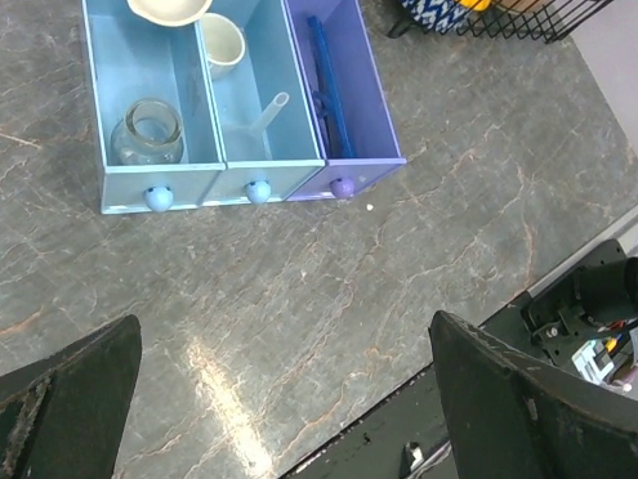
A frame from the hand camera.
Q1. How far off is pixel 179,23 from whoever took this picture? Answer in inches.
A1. 13.1 inches.

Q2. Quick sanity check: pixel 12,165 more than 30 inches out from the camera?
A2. No.

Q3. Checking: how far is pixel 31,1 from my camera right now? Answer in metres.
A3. 0.373 metres.

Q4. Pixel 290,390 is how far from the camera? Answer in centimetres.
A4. 38.3 centimetres.

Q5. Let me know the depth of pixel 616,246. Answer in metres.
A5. 0.621 metres.

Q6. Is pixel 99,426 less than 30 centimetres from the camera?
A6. Yes.

